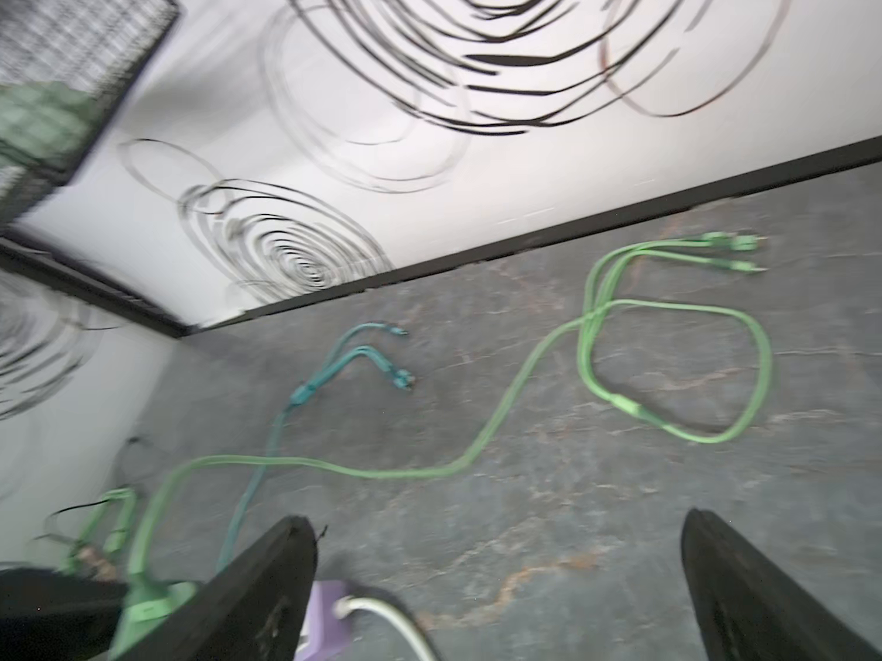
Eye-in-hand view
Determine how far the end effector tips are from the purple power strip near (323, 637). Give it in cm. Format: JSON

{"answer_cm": 32.6}

